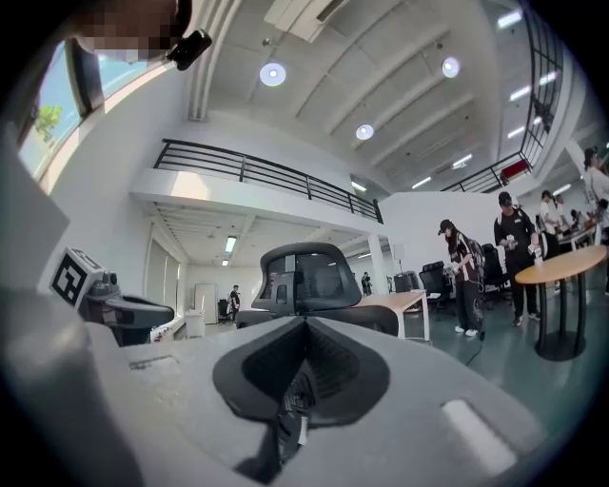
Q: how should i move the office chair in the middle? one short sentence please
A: hold it firmly by the backrest frame and push it slowly, keeping clear of the people nearby.
Q: Please identify which of the spot at x=214, y=215 and the chair at x=304, y=281 is nearest the camera.
A: The chair at x=304, y=281
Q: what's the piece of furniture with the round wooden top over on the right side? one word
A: table
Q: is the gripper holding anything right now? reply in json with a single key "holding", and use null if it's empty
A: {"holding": null}
